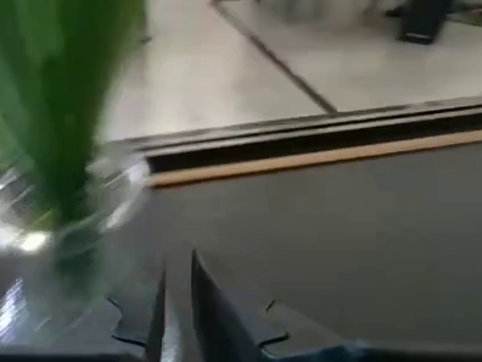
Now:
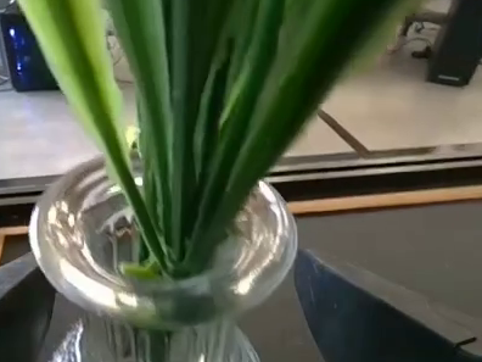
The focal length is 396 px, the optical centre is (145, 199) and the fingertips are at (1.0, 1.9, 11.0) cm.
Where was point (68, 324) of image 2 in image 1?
[14, 280]
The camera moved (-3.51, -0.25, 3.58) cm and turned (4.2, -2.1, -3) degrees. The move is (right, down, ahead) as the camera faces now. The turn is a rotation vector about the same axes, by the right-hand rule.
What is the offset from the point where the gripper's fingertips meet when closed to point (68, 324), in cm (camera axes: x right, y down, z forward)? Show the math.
Match in image 1: (14, 280)
Lens distortion: small
Corrected for the turn = (14, 280) rotated by (-4.2, 2.1, 3) degrees = (23, 303)
Shift in x = 23 - 68 = -45 px
Pixels from centre = 23 - 145 = -122 px
Depth = (focal length × move right - pixels from centre × move ahead) / shift = (396 × (-3.51) - (-122) × 3.58) / (-45) = (-1389.96 - (-436.76)) / (-45) = -953.2 / (-45) = 21.2 cm
Right of the camera = (x - centre x) × depth / focal length = (68 - 145) × 21.2 / 396 = -4.1 cm
Down from the camera = (y - centre y) × depth / focal length = (324 - 199) × 21.2 / 396 = 6.7 cm
Offset = (right, down, depth) - fingertips = (-4.1, 6.7, 21.2) - (1.0, 1.9, 11.0) = (-5.1, 4.8, 10.2) cm
Would closing now pinch that exact spot? no
